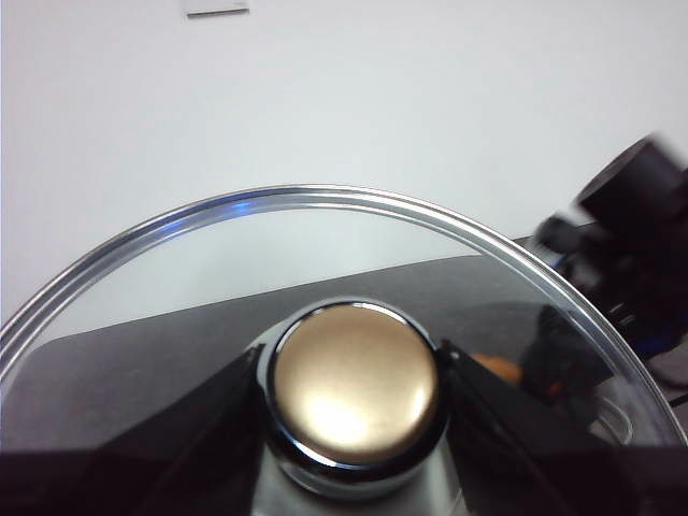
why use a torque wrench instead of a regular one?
It lets you tighten a bolt to a set torque so you don't over- or under-tighten it.

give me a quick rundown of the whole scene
A clear lid with a gold-coloured knob and a shiny rim fills the foreground, with dark gripper fingers on either side of the knob. Behind it is a dark grey surface against a plain pale wall. Blurry black equipment sits on the right, and a small orange item shows through the lid.

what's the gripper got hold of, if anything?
a clear lid, by its knob

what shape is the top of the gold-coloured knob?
round

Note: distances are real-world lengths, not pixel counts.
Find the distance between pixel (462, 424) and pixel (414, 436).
It's about 11 mm.

